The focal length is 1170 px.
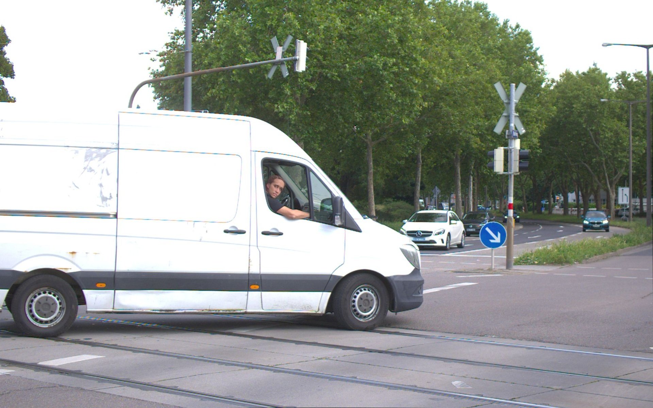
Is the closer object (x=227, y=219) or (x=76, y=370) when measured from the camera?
(x=76, y=370)

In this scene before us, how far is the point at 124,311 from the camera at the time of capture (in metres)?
12.9

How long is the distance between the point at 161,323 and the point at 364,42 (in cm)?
3408

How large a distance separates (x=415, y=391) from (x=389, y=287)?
435 cm

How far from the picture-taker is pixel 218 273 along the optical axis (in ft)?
43.2

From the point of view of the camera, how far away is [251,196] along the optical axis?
1336 cm

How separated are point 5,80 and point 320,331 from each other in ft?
143

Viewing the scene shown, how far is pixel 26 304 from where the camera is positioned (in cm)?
1258

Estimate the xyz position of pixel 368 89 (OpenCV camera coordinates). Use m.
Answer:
(1.97, -4.83, 51.40)

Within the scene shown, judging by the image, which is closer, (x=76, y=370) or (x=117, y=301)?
(x=76, y=370)

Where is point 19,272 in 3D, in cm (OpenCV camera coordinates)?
(-335, 80, 1283)

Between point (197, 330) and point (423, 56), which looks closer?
point (197, 330)

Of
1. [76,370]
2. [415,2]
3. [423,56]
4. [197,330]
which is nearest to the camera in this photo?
[76,370]

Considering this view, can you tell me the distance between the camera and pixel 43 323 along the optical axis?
1271 cm

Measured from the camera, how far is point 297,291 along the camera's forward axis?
13468 mm

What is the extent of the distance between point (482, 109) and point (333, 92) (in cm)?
2118

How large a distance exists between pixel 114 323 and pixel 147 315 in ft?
4.93

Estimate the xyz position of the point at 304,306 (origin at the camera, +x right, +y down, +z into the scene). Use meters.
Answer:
(-0.22, 1.23, 13.50)

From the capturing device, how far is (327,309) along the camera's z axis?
13.5m

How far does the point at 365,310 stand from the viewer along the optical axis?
1376cm

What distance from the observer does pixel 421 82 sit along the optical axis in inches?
1953

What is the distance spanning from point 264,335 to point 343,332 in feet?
3.19

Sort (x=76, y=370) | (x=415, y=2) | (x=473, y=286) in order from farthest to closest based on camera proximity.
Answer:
(x=415, y=2) > (x=473, y=286) > (x=76, y=370)
